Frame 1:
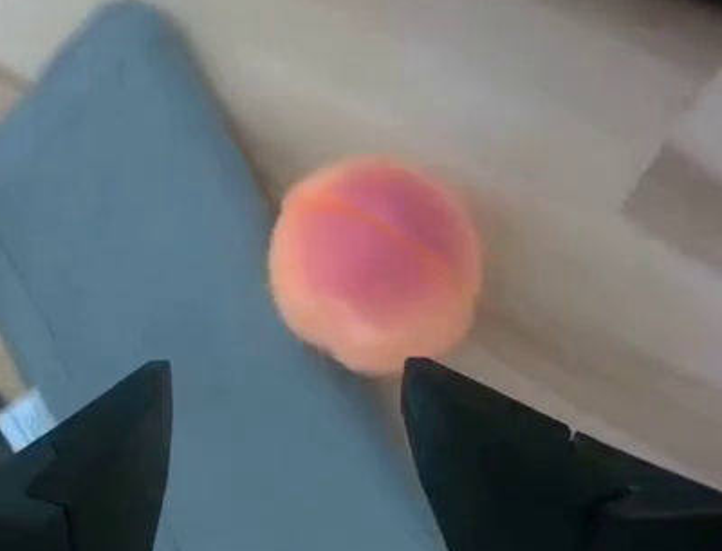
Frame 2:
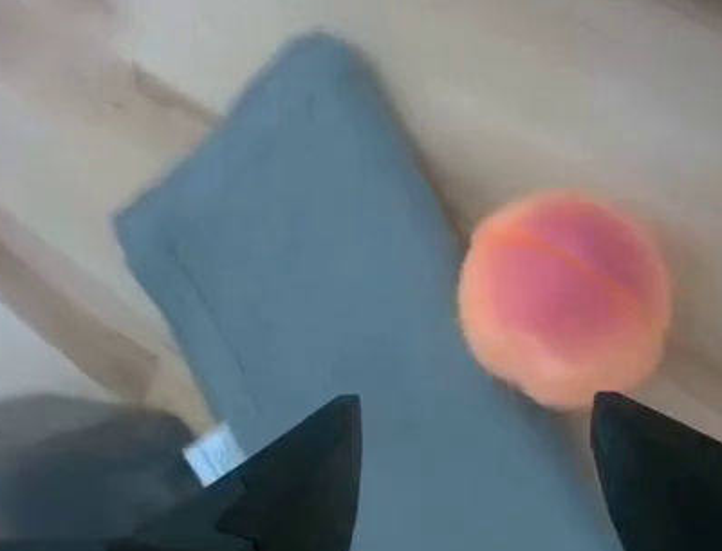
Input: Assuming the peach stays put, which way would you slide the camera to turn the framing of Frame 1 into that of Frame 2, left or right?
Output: left
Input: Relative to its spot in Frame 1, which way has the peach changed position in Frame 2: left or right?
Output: right
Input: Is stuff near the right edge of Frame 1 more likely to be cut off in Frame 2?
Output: yes
